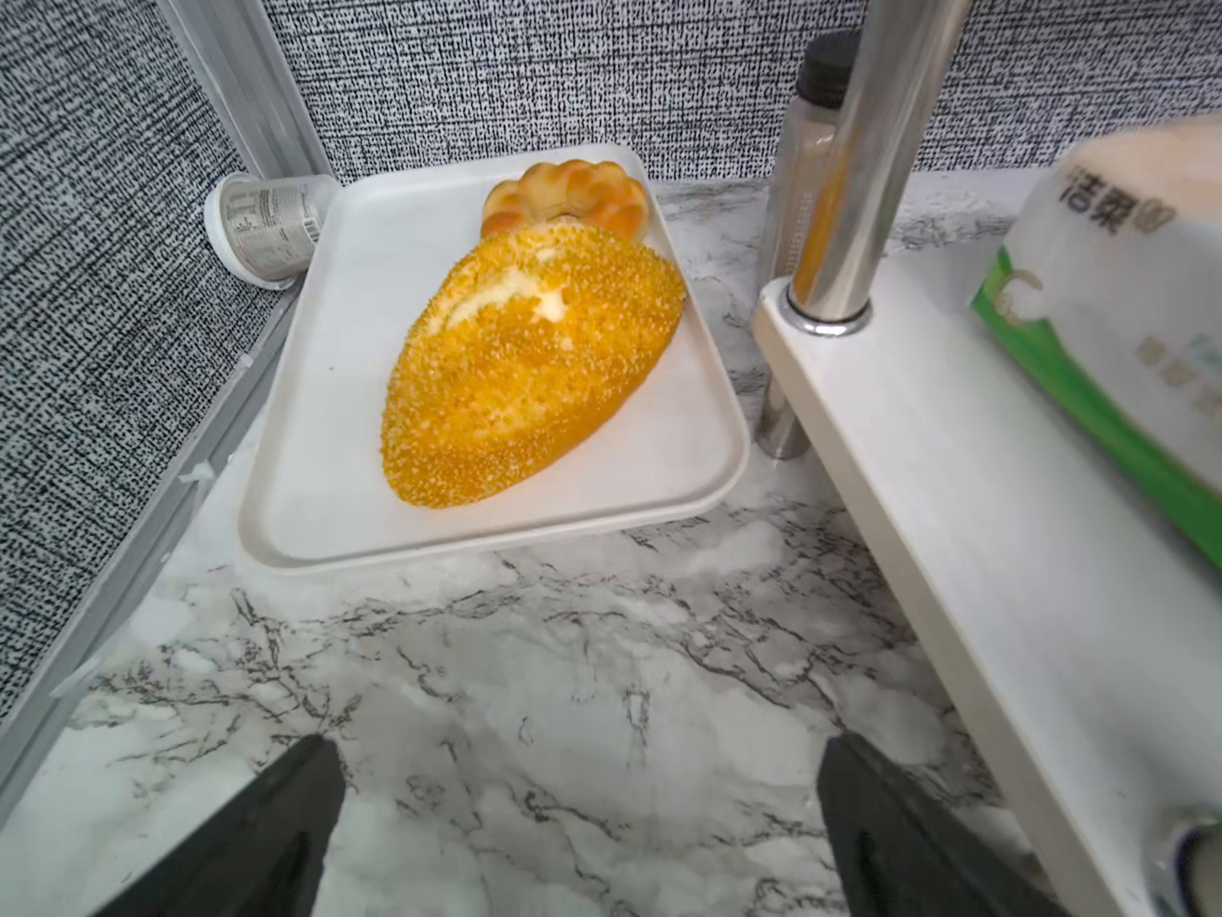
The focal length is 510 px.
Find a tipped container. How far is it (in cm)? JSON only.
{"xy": [265, 226], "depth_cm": 34.2}
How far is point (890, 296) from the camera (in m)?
0.18
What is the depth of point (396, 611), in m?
0.19
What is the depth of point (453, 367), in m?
0.20
